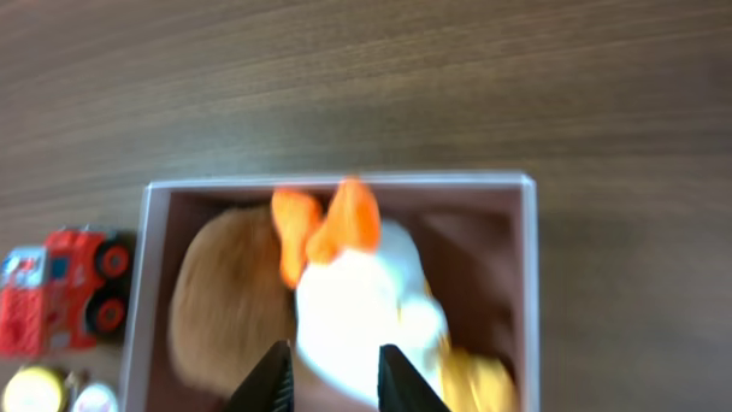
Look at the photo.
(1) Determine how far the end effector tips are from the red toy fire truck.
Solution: 0.275 metres
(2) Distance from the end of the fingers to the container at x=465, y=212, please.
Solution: 0.170 metres
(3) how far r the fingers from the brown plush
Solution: 0.114 metres
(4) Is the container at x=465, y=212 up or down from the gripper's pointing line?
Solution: down
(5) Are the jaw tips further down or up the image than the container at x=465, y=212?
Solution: down
